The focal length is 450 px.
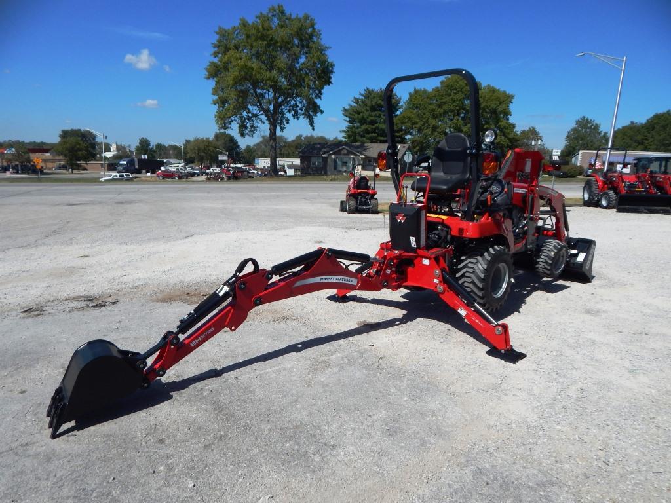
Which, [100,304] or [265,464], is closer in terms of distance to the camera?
[265,464]

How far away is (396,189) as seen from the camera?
5902 mm

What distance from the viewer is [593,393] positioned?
13.1 ft

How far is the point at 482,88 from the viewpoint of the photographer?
54312 mm

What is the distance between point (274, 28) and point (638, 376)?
53.0m

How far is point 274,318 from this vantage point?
5.81 m

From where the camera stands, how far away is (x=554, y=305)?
6402 millimetres

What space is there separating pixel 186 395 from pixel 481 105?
5434 cm

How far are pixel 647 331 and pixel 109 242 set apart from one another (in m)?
10.7

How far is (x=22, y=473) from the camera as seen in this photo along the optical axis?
295cm

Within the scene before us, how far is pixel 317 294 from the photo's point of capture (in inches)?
268

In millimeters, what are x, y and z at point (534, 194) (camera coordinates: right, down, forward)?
(3071, -875, 6984)

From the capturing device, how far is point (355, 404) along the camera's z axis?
381cm

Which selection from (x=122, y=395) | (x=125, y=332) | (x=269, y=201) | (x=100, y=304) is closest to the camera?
(x=122, y=395)

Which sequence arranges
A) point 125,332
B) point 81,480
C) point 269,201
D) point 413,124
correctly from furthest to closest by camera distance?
point 413,124 → point 269,201 → point 125,332 → point 81,480

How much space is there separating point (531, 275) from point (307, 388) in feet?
17.8

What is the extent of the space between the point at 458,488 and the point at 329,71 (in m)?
53.9

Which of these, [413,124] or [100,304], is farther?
[413,124]

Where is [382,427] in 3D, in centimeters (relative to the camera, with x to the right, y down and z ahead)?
(36, 136, 349)

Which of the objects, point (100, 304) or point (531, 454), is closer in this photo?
point (531, 454)

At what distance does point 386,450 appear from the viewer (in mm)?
3221

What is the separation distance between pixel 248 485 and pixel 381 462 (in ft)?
2.96

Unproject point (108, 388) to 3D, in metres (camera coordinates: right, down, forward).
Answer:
(-1.74, 1.05, 3.47)
